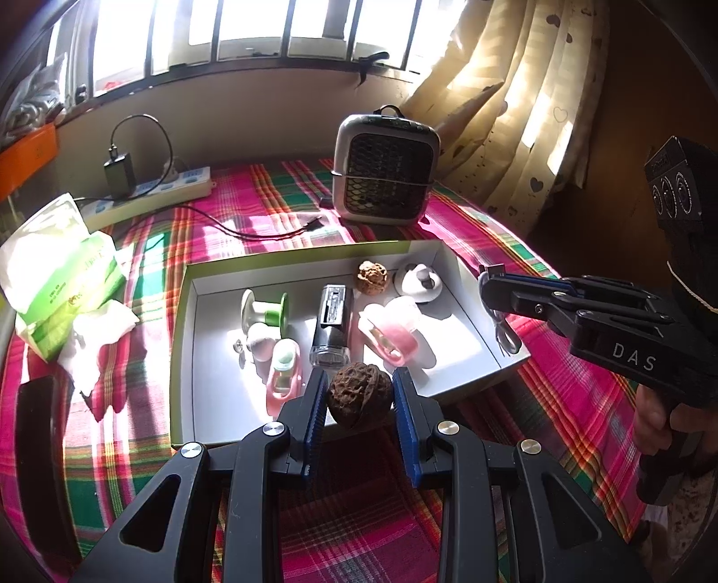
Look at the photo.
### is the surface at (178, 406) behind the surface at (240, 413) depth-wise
no

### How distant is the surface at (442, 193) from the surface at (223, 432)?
488 mm

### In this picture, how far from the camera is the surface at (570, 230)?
746 mm

